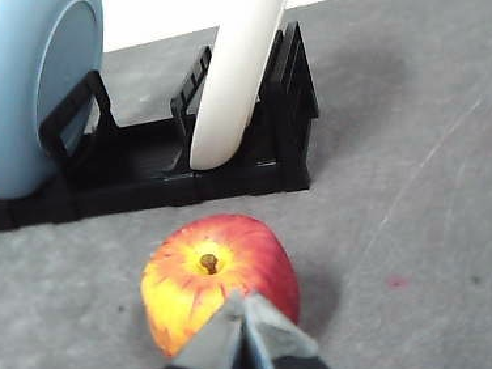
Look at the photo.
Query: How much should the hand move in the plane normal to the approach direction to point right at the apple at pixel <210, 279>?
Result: 0.6 in left and 2.0 in down.
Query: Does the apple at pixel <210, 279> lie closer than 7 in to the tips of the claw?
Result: Yes.
